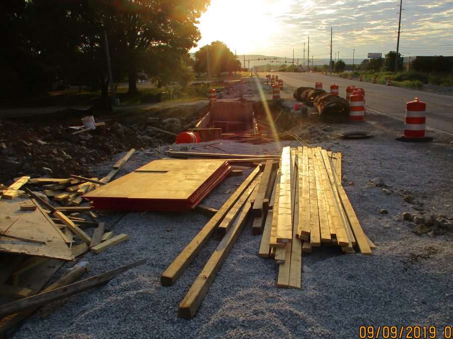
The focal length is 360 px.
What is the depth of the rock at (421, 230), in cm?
464.1
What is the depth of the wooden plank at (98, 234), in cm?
497.1
